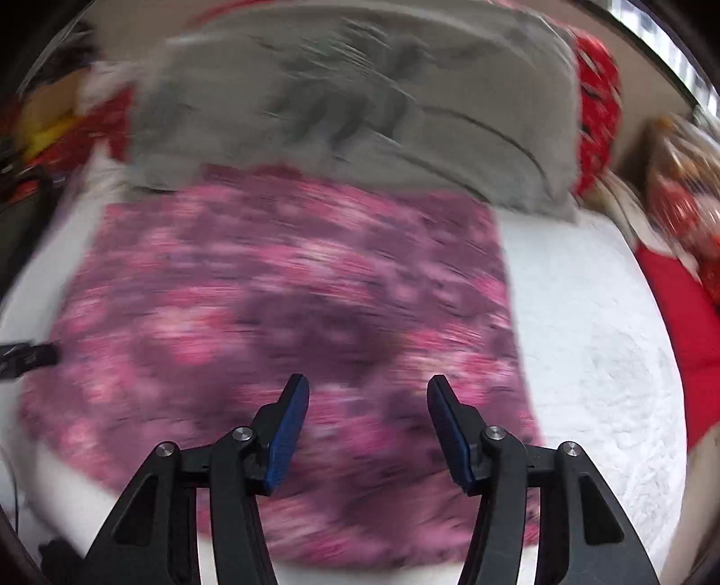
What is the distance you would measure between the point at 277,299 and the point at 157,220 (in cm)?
19.3

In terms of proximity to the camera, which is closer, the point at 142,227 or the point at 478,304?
the point at 478,304

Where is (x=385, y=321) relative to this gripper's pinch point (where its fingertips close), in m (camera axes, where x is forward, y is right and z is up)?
(0.041, 0.013, 0.026)

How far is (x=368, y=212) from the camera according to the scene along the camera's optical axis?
23.2 centimetres

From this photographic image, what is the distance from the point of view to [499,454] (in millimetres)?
64

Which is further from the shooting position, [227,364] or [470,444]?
[227,364]

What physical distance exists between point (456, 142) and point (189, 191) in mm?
285

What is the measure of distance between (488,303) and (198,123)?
36.1cm

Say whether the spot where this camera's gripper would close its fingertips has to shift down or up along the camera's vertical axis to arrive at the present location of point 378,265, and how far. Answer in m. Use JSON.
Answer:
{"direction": "up", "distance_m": 0.064}

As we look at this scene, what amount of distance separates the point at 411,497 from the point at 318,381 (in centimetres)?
8.0

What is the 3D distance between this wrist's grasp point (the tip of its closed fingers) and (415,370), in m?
0.04

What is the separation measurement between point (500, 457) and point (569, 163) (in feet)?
1.14

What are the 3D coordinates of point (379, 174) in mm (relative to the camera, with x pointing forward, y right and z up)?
(262, 17, 133)

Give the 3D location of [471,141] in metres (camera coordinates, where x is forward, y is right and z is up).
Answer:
(0.235, 0.112, 0.168)

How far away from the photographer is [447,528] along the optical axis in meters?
0.10

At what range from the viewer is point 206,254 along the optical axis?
20.2cm

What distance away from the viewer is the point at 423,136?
0.783 ft

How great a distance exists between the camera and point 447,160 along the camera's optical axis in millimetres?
250

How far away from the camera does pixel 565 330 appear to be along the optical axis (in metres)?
0.19

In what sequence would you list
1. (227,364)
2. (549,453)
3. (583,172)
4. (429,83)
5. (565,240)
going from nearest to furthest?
1. (549,453)
2. (227,364)
3. (429,83)
4. (565,240)
5. (583,172)

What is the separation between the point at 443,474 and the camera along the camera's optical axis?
0.387ft

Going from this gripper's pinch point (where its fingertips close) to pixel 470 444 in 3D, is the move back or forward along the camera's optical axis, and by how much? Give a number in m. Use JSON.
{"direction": "back", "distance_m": 0.057}

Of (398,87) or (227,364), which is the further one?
(398,87)

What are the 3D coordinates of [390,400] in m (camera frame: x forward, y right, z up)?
(0.142, 0.015, -0.051)

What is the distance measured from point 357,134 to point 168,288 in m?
0.23

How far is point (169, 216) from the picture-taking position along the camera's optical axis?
8.83 inches

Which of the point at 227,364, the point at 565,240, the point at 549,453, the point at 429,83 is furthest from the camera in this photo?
the point at 565,240
